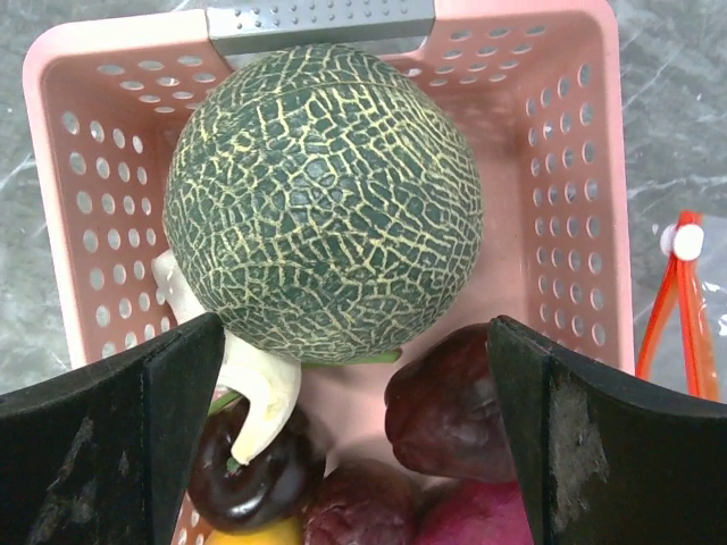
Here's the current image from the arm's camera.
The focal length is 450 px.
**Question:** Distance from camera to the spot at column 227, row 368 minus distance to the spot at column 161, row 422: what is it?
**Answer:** 6.9cm

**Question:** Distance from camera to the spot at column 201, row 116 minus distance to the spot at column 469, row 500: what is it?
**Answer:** -8.6cm

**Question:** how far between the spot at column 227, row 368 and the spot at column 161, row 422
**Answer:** 6.9cm

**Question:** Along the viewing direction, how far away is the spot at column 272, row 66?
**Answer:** 13.5cm

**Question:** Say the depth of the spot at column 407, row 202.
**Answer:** 12.4cm

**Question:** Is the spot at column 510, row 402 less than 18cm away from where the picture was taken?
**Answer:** yep

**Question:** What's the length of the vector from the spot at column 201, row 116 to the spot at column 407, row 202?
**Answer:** 7.0cm

